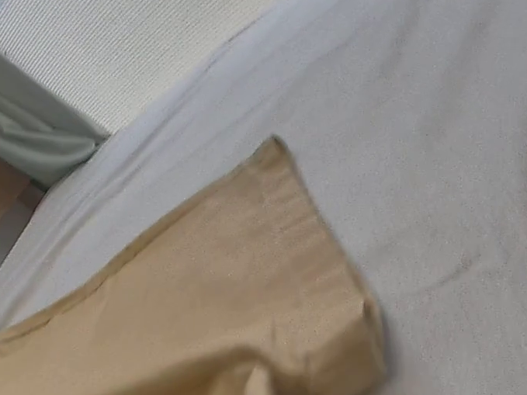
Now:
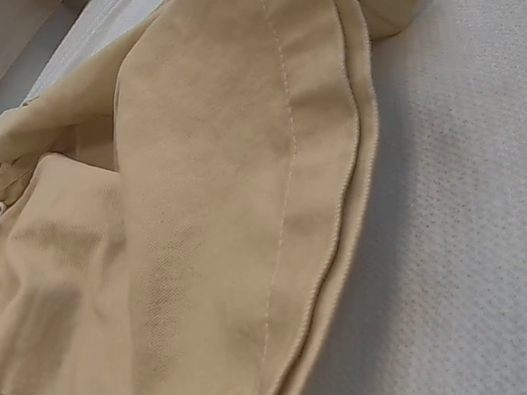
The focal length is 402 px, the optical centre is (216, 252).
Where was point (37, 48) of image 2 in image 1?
out of view
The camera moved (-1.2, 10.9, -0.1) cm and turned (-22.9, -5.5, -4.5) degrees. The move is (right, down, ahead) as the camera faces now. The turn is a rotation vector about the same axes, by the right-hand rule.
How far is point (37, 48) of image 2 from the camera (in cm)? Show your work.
Same point in image 1: out of view, so can't triangulate
Depth ≈ 109.5 cm
